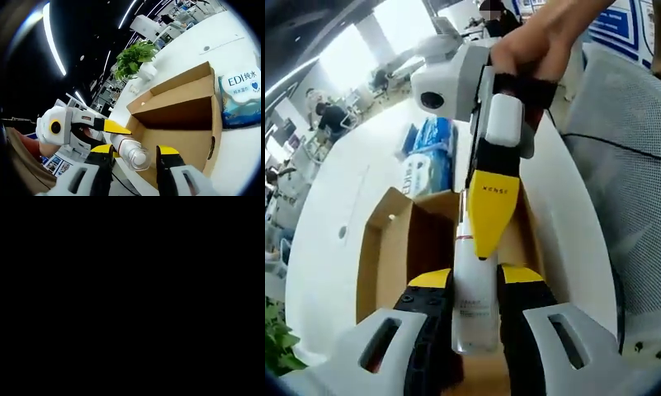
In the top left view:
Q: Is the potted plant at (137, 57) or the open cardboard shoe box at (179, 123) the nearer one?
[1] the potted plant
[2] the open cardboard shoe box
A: 2
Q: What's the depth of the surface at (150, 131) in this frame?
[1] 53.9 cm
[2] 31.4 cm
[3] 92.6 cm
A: 2
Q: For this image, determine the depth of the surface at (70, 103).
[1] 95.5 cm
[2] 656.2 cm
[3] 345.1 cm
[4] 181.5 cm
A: 4
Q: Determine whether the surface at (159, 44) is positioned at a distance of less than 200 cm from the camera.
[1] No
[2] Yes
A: 1
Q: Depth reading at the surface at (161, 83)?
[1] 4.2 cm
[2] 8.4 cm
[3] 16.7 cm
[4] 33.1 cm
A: 4
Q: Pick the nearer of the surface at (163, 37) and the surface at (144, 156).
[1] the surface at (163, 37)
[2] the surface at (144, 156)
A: 2
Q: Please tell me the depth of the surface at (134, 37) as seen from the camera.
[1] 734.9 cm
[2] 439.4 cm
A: 2
